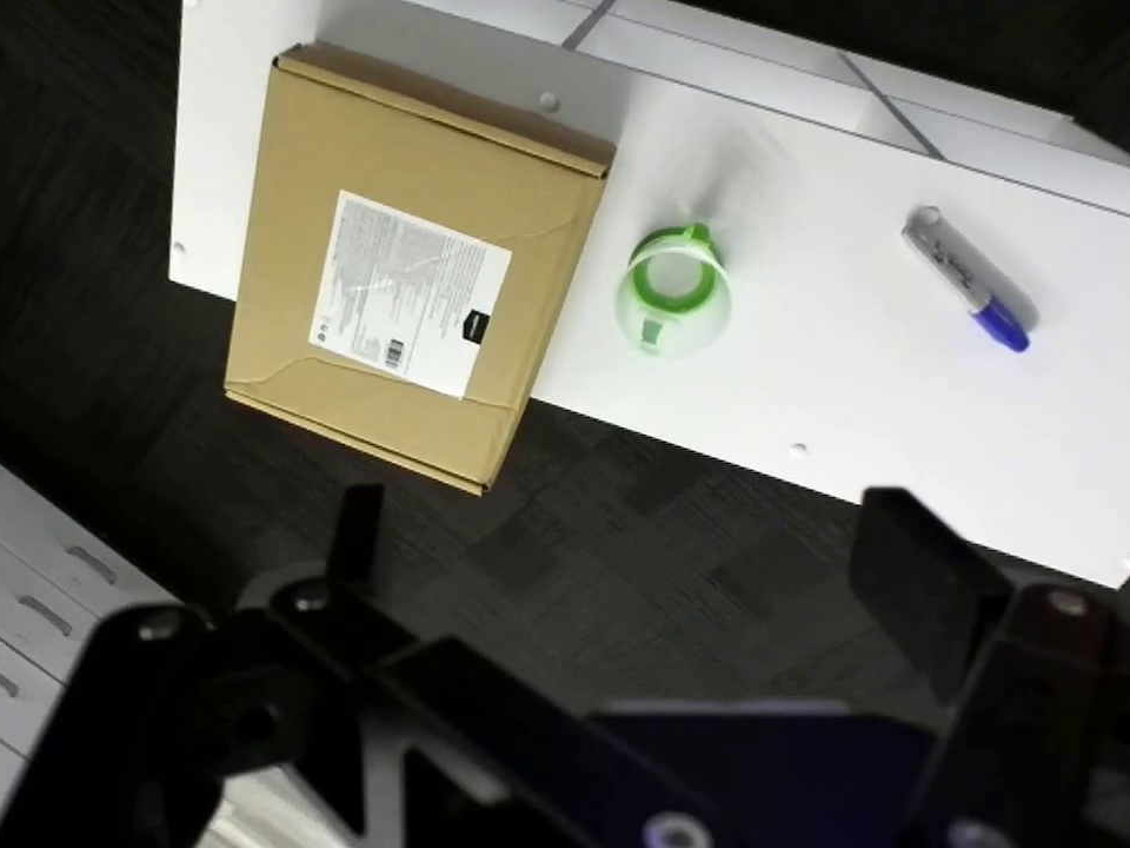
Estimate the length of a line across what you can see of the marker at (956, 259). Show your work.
True size ≈ 13.3 cm
Edges: (915, 211), (1028, 343)
Apparent size = sqrt((1028 - 915)^2 + (343 - 211)^2) = 174 px
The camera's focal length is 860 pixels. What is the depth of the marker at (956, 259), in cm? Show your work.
Distance from the camera = focal length * true size / apparent size = 860 * 13.3 / 174 = 65.7 cm
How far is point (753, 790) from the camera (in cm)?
8.6
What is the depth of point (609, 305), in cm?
74.3
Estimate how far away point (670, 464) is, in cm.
153.4
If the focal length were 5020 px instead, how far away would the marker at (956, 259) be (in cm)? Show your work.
Distance from the camera = focal length * true size / apparent size = 5020 * 13.3 / 174 = 383.7 cm
